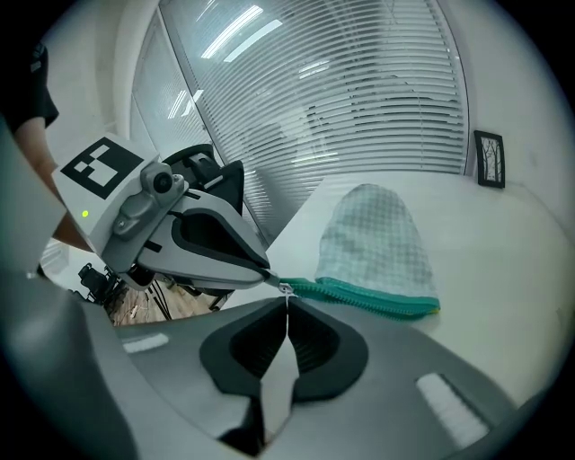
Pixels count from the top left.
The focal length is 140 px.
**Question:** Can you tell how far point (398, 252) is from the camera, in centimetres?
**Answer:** 14 cm

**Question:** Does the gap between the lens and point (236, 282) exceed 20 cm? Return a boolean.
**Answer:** false

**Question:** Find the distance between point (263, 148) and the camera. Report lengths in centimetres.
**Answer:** 59 cm

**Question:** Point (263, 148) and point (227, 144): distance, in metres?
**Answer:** 0.26 m

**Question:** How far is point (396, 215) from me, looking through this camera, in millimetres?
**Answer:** 164 mm

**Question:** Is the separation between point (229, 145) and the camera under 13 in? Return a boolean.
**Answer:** false

